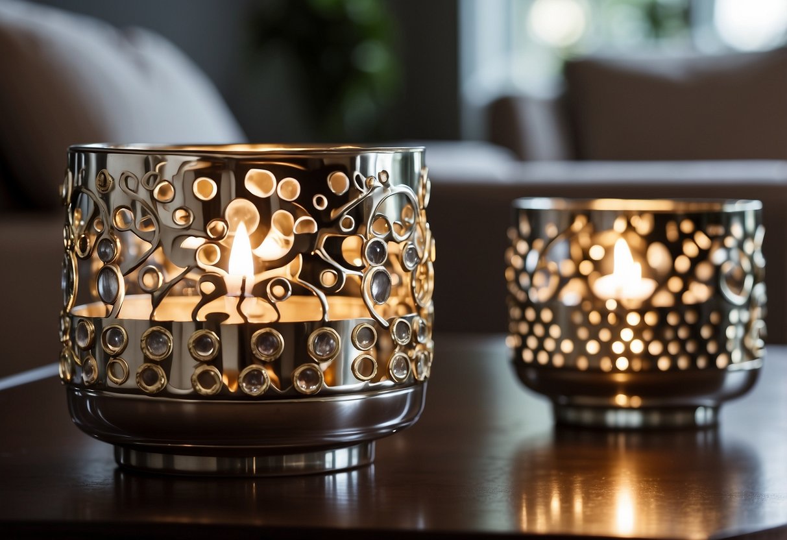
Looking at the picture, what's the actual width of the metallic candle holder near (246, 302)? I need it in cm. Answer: 11.9 cm.
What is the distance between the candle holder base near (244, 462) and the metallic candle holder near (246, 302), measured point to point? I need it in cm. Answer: 5.3 cm.
